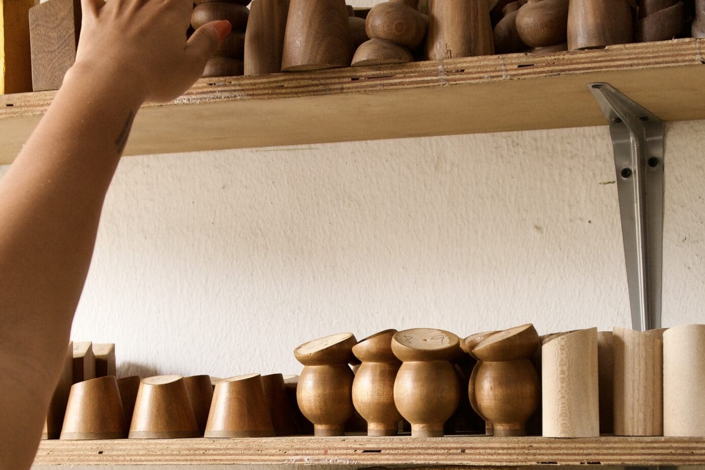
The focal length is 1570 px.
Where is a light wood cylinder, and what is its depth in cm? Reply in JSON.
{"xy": [692, 381], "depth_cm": 113.7}
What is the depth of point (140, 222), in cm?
143.6
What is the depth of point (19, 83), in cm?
126.8
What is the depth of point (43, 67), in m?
1.247
